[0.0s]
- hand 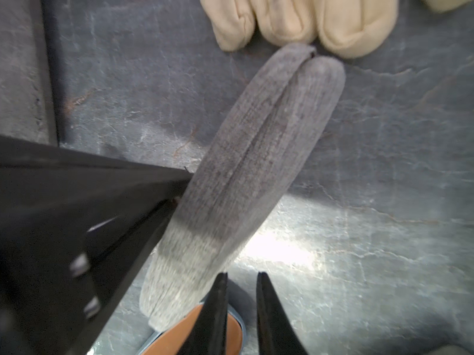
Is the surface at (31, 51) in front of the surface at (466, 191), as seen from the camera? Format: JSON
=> {"result": false}
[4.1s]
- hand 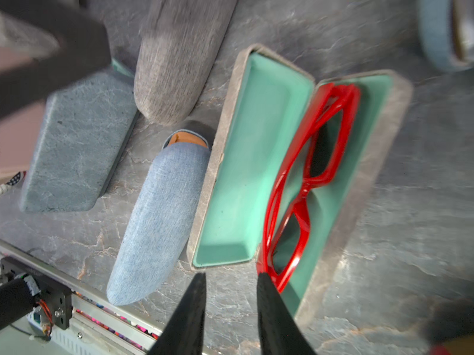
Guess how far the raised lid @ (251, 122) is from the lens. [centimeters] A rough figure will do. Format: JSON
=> {"result_cm": 15}
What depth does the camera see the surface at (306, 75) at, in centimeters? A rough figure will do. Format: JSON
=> {"result_cm": 15}
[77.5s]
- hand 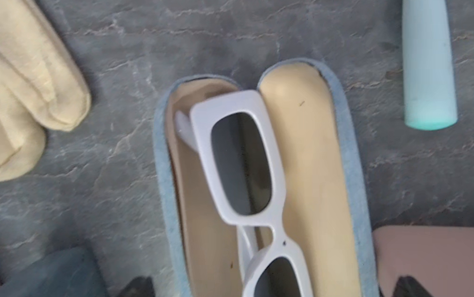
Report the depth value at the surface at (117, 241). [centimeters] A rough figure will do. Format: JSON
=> {"result_cm": 21}
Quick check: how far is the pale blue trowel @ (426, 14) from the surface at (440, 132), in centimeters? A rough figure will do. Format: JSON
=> {"result_cm": 7}
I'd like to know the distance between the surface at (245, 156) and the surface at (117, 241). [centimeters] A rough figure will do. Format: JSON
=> {"result_cm": 10}
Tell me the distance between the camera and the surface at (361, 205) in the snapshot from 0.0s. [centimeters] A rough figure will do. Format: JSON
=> {"result_cm": 12}
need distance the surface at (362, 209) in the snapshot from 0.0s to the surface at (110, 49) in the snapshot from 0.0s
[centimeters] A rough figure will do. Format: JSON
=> {"result_cm": 20}
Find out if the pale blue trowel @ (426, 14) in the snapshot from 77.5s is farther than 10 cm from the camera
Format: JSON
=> {"result": true}
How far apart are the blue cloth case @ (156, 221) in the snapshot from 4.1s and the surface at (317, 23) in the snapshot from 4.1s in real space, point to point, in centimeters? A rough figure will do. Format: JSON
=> {"result_cm": 19}
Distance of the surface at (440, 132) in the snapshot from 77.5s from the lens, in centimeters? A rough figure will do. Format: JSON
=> {"result_cm": 18}
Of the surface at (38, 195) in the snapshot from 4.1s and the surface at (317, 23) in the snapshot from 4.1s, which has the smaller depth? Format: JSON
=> {"result": "surface at (317, 23) in the snapshot from 4.1s"}
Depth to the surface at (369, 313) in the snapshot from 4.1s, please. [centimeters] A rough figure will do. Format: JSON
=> {"result_cm": 18}
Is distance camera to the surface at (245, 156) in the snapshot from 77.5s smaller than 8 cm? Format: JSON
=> {"result": false}
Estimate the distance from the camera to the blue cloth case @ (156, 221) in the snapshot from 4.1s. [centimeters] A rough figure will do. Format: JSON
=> {"result_cm": 15}
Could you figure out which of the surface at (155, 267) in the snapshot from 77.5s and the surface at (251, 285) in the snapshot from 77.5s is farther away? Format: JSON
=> {"result": "surface at (155, 267) in the snapshot from 77.5s"}
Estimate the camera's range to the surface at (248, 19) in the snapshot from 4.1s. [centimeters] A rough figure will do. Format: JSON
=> {"result_cm": 18}
